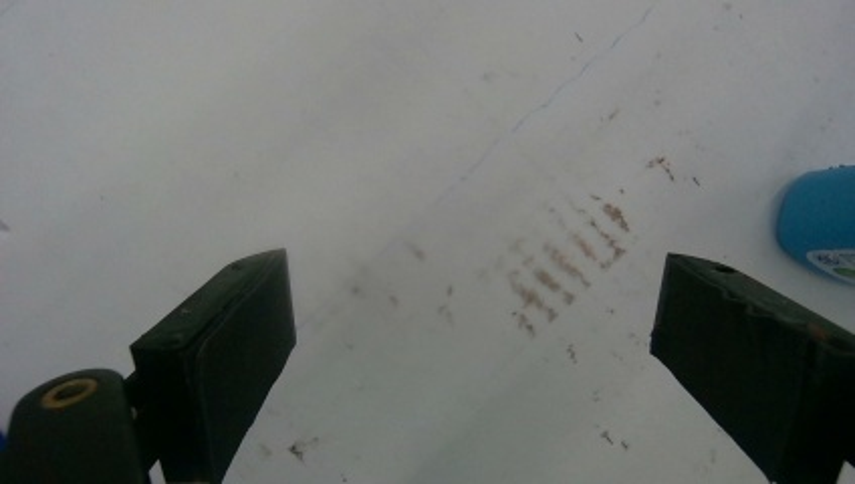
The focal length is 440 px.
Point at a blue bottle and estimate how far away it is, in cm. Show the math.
Position in the image: (817, 206)
Endpoints: (815, 172), (815, 269)
Apparent size = 269 - 172 = 97 px
Actual size ≈ 4.5 cm
Depth = focal length × actual size / apparent size = 440 × 4.5 / 97 = 20.4 cm
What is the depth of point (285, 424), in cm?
19.3
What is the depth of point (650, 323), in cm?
20.8
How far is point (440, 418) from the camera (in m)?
0.20
